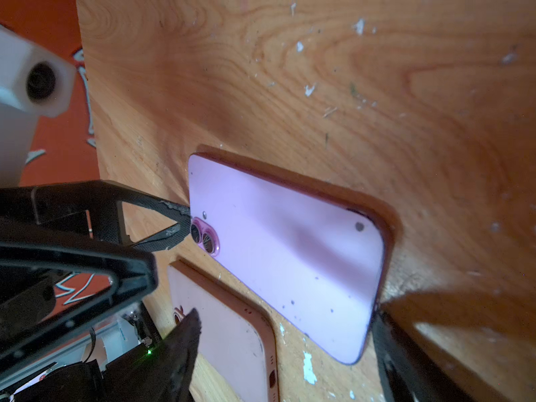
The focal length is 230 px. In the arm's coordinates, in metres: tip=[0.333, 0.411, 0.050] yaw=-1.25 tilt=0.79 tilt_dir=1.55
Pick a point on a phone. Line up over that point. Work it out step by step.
Phone: at (298, 246)
Where the gripper would land: (313, 297)
Gap right in the image: about -0.008 m
Gap up in the image: about 0.023 m
Image right, in the arm's axes = (cos(yaw), sin(yaw)) = (cos(-1.25), sin(-1.25)) = (0.315, -0.949)
Image up, in the arm's axes = (-sin(yaw), cos(yaw)) = (0.949, 0.315)
Move = gap right * image right + gap up * image up = -0.008 * (0.315, -0.949) + 0.023 * (0.949, 0.315) = (0.019, 0.015) m
Goal = tip + move = (0.333, 0.411) + (0.019, 0.015) = (0.352, 0.426) m
Length of the move = sqrt(0.019^2 + 0.015^2) = 0.024 m
Lined up to begin with (within 0.02 m)? 0.024 >= 0.02, so no
